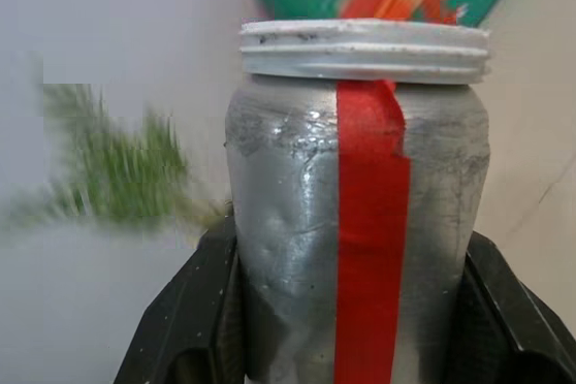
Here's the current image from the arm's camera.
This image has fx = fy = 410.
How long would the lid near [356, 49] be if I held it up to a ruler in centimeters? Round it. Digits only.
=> 4
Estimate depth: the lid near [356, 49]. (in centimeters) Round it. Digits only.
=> 6
